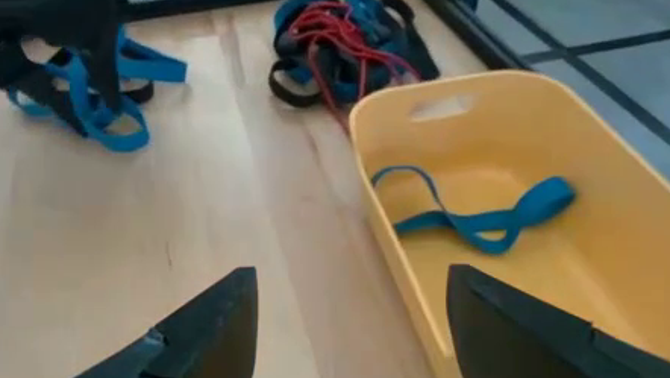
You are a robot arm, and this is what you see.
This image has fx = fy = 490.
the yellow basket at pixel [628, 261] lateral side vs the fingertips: right
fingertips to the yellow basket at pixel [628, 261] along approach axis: 156 millimeters
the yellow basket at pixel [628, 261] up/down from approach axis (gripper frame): down 71 millimeters
